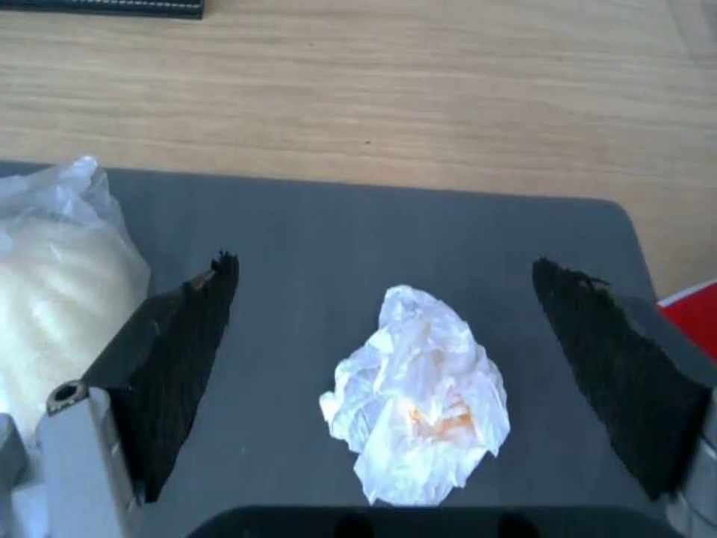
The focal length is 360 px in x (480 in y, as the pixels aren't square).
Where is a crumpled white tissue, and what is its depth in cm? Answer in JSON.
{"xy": [418, 407], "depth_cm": 16.4}
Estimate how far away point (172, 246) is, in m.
0.205
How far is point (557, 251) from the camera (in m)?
0.242
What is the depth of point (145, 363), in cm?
7.4
